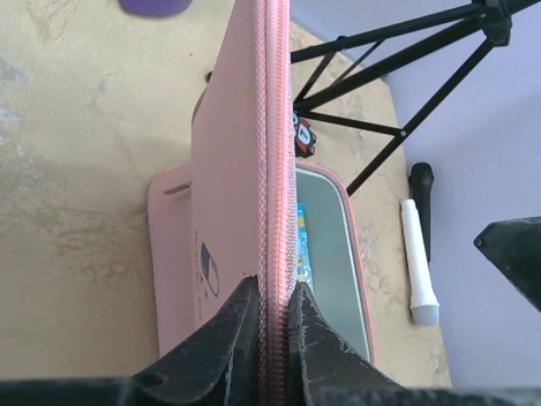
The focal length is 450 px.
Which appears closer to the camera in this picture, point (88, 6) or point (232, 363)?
point (232, 363)

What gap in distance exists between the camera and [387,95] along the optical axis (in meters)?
0.957

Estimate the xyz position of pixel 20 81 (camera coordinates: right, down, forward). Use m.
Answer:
(-0.200, -0.098, 0.374)

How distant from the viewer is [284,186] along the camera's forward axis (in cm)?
13.6

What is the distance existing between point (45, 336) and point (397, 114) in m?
0.839

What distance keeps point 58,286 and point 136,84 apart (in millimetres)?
215

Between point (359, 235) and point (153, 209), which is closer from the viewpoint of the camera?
point (153, 209)

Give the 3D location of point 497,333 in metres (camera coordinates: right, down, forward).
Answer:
(0.417, 0.240, 0.790)

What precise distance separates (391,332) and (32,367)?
530 millimetres

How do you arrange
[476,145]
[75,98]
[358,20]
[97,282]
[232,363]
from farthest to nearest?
[476,145]
[358,20]
[75,98]
[97,282]
[232,363]

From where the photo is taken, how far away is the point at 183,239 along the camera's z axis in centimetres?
38.2

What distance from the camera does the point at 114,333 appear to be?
37.2cm

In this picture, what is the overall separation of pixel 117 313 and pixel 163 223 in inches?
3.33

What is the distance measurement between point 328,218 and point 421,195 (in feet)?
1.328

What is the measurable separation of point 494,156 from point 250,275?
830 millimetres

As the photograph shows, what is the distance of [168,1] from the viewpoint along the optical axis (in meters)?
0.489

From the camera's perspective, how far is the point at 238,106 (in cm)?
16.9

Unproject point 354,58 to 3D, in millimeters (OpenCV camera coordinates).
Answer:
(166, -284, 878)

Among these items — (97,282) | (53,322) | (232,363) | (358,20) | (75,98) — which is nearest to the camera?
(232,363)

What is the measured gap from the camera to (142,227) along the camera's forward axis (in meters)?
0.419

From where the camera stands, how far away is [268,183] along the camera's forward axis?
137mm

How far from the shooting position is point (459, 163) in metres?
0.881

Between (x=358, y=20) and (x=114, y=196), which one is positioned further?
(x=358, y=20)
